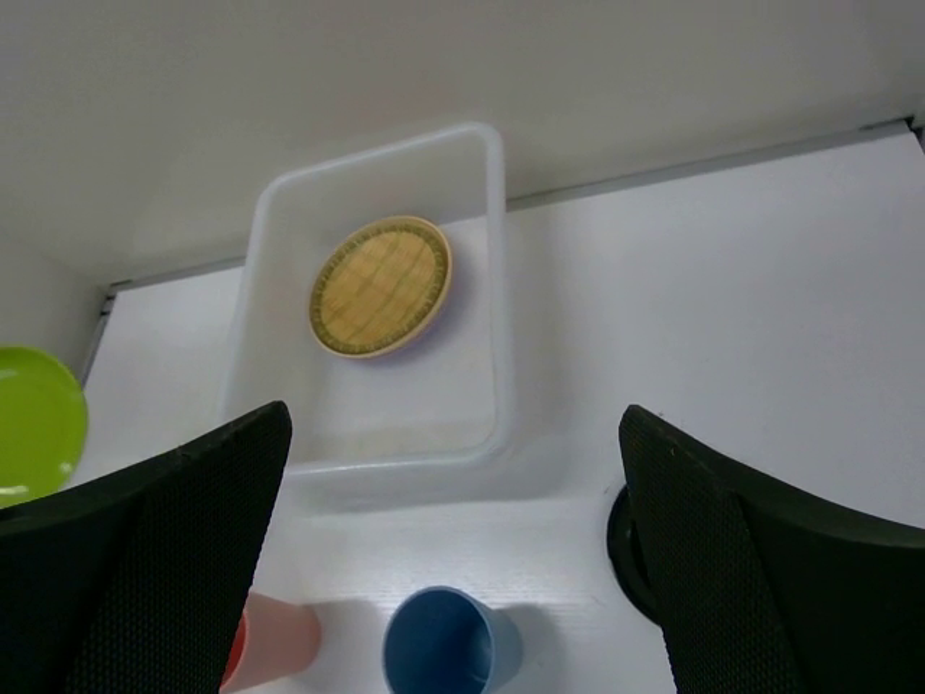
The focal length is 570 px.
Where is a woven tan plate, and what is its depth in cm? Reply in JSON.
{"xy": [380, 288], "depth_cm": 69.2}
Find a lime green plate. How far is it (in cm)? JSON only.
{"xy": [44, 405], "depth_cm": 50.4}
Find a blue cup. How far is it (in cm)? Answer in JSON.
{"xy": [451, 644], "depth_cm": 48.9}
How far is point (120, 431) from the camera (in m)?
0.770
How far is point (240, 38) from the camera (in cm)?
54.3
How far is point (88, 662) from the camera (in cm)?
7.4
